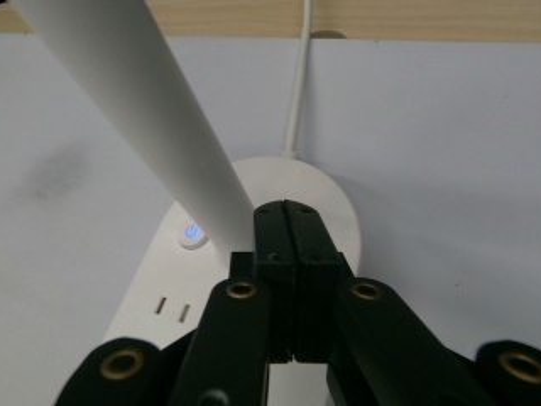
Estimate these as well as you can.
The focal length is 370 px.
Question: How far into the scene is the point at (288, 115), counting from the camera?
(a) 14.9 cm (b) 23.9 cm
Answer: (b) 23.9 cm

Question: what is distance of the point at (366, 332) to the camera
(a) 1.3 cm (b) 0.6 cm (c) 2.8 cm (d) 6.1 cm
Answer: (d) 6.1 cm

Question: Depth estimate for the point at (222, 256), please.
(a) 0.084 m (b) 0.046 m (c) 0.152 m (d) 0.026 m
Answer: (c) 0.152 m

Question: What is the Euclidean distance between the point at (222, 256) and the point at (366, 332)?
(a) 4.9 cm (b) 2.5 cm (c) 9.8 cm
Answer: (c) 9.8 cm

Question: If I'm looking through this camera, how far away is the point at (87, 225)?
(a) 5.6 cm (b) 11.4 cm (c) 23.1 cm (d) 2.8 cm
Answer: (c) 23.1 cm

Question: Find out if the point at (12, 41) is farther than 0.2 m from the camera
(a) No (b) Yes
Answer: (b) Yes

